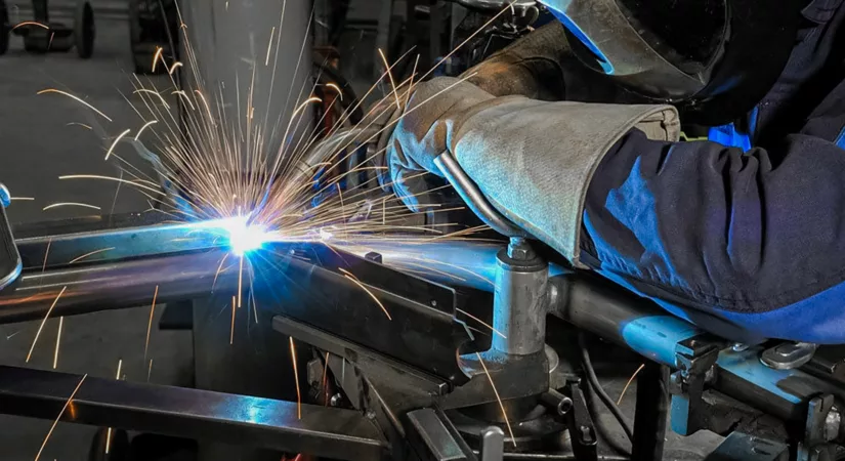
What distance is the cable at <601, 389> from the camera at? Give it in meters. Just the number. Answer: 1.48
